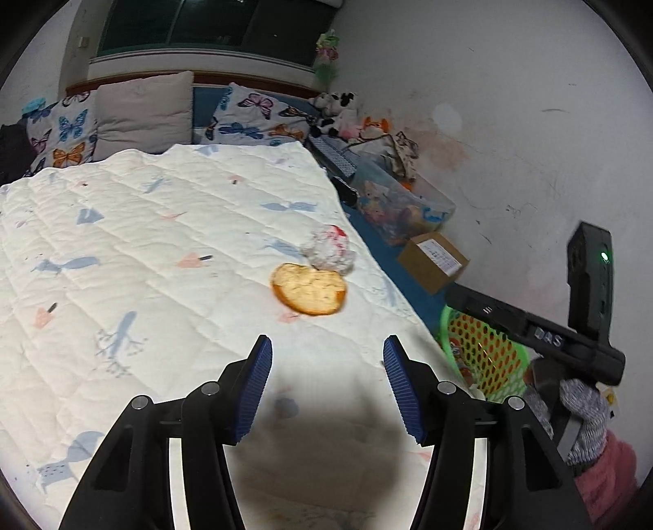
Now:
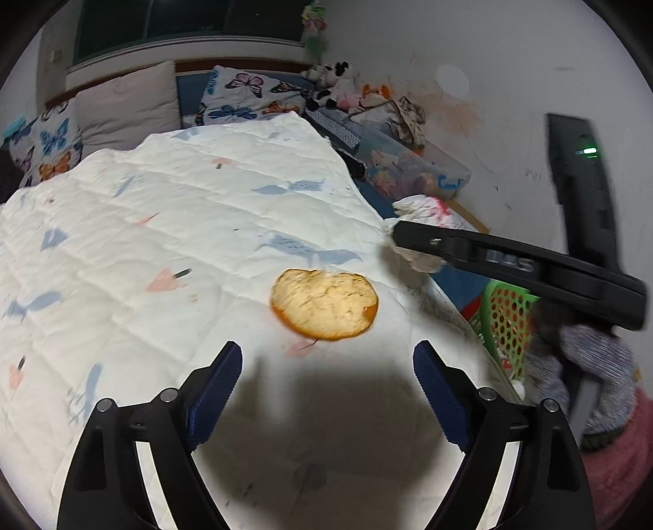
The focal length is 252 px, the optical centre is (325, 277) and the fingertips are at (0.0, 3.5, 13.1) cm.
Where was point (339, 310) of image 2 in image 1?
[319, 296]
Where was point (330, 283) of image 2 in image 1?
[314, 276]
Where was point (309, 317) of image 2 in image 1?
[296, 297]
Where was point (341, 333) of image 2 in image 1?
[319, 311]
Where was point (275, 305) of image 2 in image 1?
[273, 285]
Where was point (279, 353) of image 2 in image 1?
[273, 318]
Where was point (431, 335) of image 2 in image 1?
[389, 324]
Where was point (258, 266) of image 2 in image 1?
[263, 260]
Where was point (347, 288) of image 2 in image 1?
[326, 281]
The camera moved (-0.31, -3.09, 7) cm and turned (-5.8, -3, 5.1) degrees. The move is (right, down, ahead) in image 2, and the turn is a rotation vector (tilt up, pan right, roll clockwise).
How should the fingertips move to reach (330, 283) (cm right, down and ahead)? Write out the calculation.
Same point in image 1: (314, 276)
Lens distortion: small
With the camera's turn undone = (314, 276) rotated by (5.8, 3, -5.1) degrees = (326, 251)
Parallax in y = 251 - 283 = -32 px
Pixels from centre = 251 - 277 = -26 px
Depth = (focal length · move down - pixels from centre · move ahead) / parallax = (252 · (-3.09) - (-26) · 7) / (-32) = (-778.68 - (-182)) / (-32) = -596.68 / (-32) = 18.6 cm
Right of the camera = (x - centre x) · depth / focal length = (330 - 325) · 18.6 / 252 = 0.4 cm
Down from the camera = (y - centre y) · depth / focal length = (283 - 277) · 18.6 / 252 = 0.4 cm
Offset = (right, down, depth) - fingertips = (0.4, 0.4, 18.6) - (0.0, 3.5, 13.1) = (0.4, -3.1, 5.5) cm
Between the fingers? no
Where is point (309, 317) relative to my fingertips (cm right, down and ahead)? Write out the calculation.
Same point in image 1: (296, 297)
Lens distortion: small
With the camera's turn undone = (296, 297) rotated by (5.8, 3, -5.1) degrees = (310, 273)
Parallax in y = 273 - 317 = -44 px
Pixels from centre = 273 - 277 = -4 px
Depth = (focal length · move down - pixels from centre · move ahead) / parallax = (252 · (-3.09) - (-4) · 7) / (-44) = (-778.68 - (-28)) / (-44) = -750.68 / (-44) = 17.1 cm
Right of the camera = (x - centre x) · depth / focal length = (309 - 325) · 17.1 / 252 = -1.1 cm
Down from the camera = (y - centre y) · depth / focal length = (317 - 277) · 17.1 / 252 = 2.7 cm
Offset = (right, down, depth) - fingertips = (-1.1, 2.7, 17.1) - (0.0, 3.5, 13.1) = (-1.1, -0.8, 4.0) cm
Between the fingers? no
